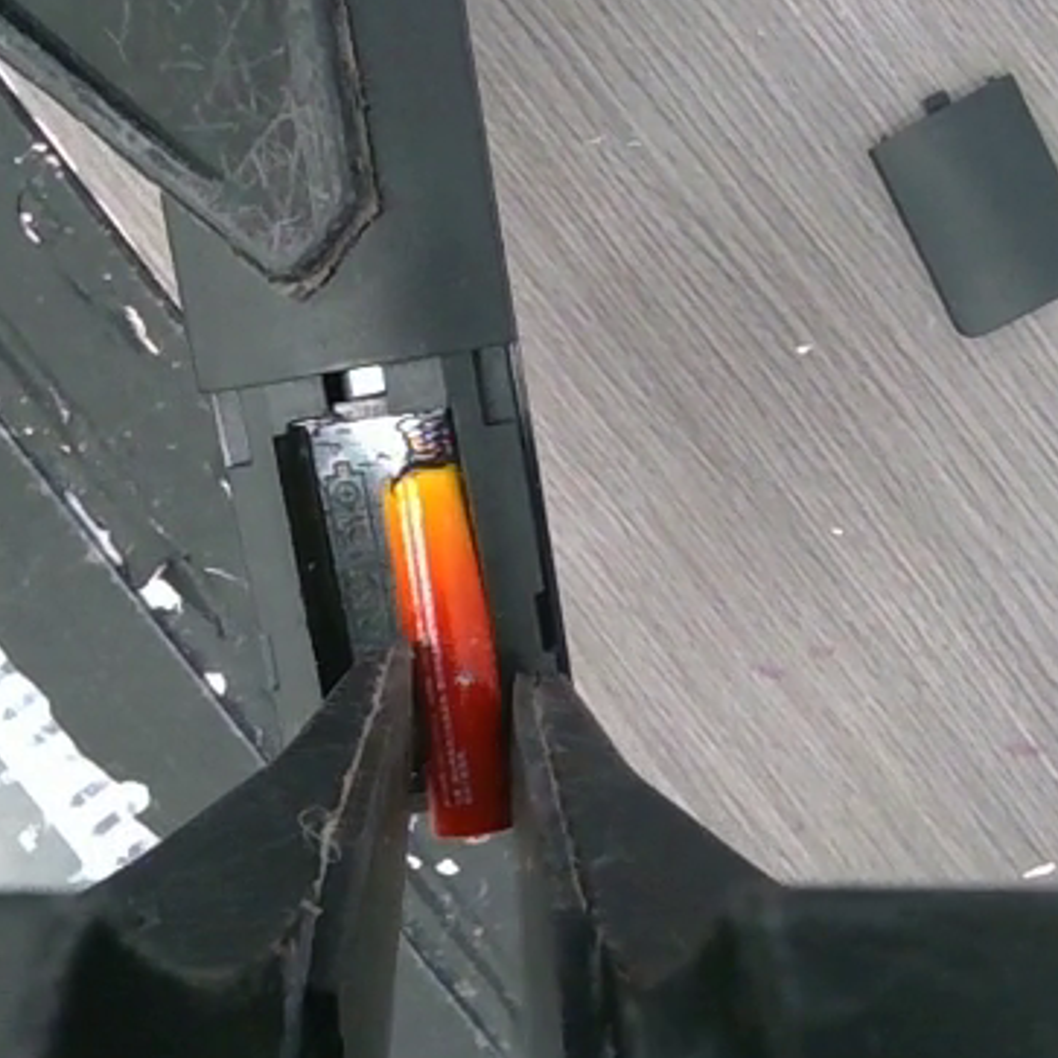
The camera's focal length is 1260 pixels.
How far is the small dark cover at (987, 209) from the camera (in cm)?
32.0
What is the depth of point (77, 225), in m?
0.35
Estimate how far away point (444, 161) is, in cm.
14.1
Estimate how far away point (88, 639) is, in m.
0.37
